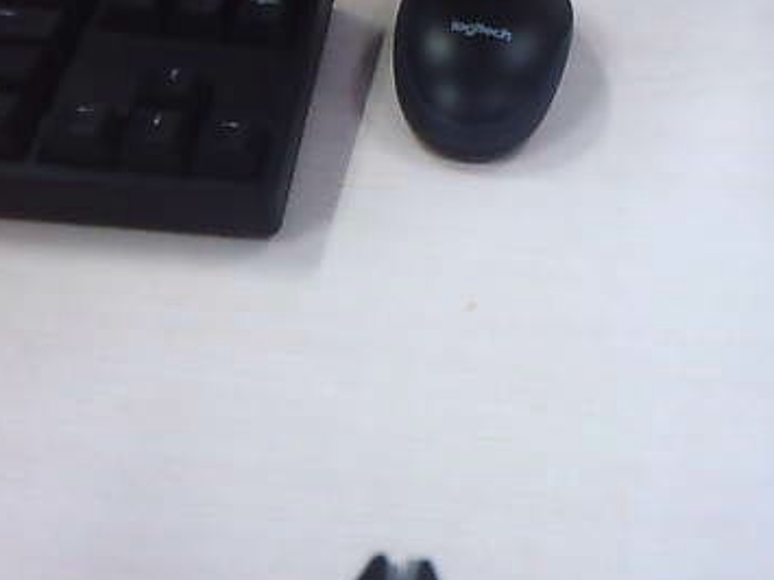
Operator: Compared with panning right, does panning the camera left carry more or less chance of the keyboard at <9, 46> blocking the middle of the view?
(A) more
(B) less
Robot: A
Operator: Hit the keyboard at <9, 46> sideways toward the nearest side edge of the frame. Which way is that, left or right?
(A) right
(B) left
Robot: B
